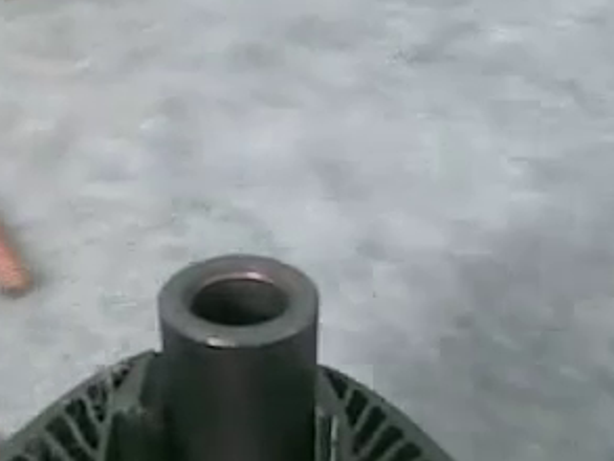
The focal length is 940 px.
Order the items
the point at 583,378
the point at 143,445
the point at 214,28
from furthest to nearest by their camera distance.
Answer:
the point at 214,28 > the point at 583,378 > the point at 143,445

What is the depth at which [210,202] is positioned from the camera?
0.868ft

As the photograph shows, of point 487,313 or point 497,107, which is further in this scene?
point 497,107

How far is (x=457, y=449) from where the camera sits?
0.230 meters

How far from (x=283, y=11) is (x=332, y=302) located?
100 millimetres

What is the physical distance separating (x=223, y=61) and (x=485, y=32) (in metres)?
0.080

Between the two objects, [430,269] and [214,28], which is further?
[214,28]

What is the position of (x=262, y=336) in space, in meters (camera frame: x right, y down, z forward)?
(-0.005, 0.013, 0.111)

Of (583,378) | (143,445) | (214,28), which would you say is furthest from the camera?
(214,28)

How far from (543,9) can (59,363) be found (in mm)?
177

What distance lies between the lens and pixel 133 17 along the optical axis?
0.976 ft

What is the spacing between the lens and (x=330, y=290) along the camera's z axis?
251 mm

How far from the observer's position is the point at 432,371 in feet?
0.784

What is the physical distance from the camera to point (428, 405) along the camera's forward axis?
0.235 m

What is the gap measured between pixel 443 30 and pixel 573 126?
0.050m

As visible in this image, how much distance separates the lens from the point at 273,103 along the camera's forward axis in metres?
0.279

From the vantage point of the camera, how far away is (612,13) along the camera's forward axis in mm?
290

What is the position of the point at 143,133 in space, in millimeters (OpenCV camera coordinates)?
(-48, -29, 276)

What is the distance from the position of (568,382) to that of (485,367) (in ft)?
0.068

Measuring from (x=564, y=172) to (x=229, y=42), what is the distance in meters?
0.108

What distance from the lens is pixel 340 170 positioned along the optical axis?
0.267 meters

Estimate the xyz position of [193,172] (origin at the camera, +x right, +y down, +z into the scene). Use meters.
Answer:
(-0.032, -0.016, 0.269)

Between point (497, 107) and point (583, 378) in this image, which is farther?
point (497, 107)
